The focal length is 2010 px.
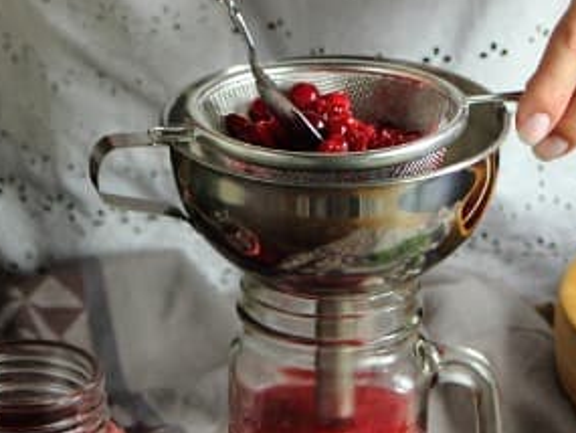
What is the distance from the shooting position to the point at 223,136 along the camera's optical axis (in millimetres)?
1108

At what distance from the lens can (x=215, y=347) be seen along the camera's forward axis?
148 centimetres

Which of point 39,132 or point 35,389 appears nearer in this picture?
point 35,389

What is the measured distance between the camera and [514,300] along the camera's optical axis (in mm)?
1480

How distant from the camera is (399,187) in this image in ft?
3.54

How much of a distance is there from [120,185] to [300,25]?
0.20 metres

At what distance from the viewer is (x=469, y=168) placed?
110 centimetres

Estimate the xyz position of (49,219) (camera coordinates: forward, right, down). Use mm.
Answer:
(1641, -195, 2)

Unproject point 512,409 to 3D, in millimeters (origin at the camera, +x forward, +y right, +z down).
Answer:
(1372, 153, 132)

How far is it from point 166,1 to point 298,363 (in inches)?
16.2

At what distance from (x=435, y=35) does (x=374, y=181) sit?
48 cm

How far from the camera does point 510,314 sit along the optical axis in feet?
4.79

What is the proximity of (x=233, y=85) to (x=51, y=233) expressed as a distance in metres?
0.51

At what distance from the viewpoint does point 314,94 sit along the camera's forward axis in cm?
116

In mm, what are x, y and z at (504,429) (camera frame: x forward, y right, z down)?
(1339, 144, 142)

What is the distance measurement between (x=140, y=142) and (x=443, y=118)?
0.17 metres

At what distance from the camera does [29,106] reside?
63.1 inches

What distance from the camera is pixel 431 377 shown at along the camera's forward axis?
123cm

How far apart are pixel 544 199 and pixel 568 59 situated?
1.65 ft

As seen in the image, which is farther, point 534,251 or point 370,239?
point 534,251
